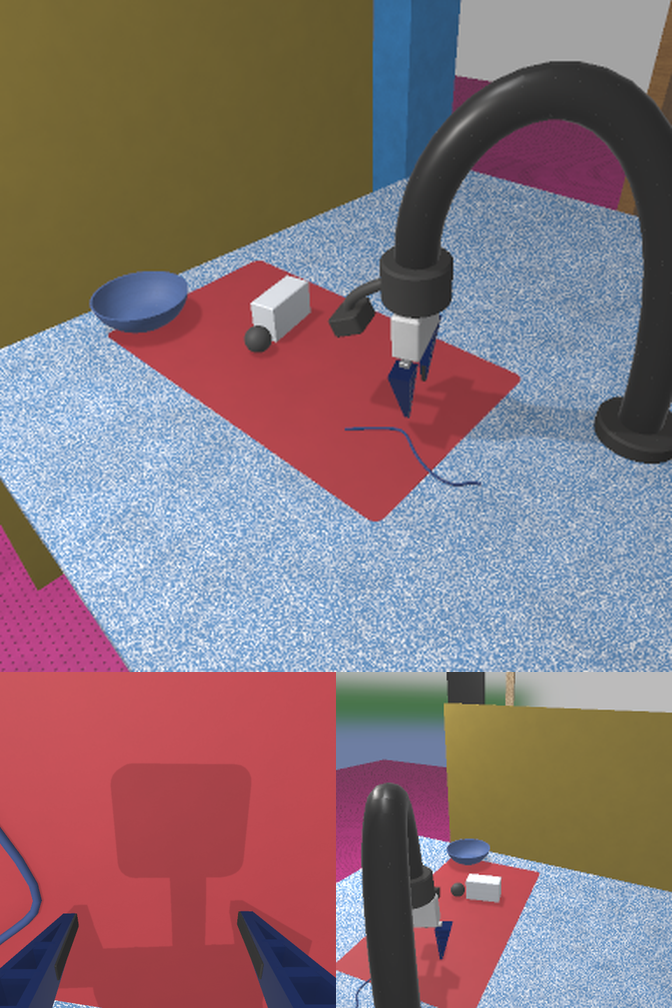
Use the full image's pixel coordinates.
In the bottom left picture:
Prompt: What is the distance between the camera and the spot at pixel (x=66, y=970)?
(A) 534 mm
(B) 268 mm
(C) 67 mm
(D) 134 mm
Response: (D)

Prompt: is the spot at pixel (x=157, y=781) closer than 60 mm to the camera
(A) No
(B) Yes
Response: (A)

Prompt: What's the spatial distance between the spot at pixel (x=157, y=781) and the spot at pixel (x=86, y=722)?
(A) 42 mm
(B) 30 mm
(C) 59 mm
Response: (B)

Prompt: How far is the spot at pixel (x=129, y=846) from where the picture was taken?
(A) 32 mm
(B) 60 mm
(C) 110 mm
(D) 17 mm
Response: (C)

